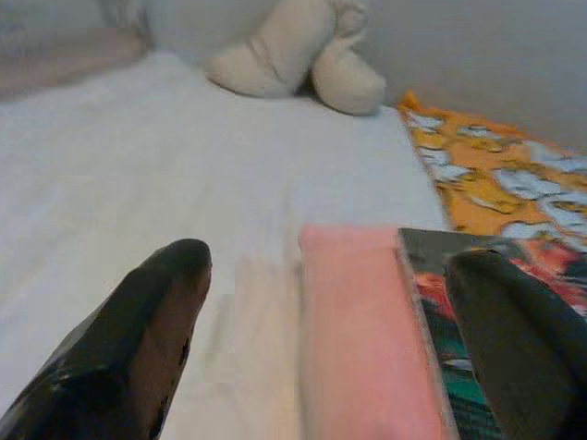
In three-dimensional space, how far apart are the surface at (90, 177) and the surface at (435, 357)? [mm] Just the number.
515

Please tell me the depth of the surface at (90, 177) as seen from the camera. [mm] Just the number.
540

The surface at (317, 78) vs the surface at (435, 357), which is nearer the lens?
surface at (435, 357)

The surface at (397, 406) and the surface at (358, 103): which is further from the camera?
surface at (358, 103)

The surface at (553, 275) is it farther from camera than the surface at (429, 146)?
no

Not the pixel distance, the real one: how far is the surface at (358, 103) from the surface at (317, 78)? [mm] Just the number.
134

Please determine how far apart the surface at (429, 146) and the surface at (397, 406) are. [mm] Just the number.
797

